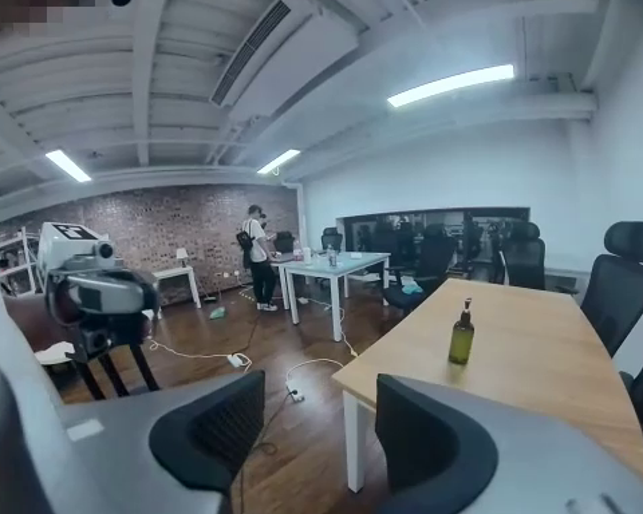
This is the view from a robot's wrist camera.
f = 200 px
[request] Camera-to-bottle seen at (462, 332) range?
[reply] 0.41m
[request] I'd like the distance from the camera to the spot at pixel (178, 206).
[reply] 3.06m
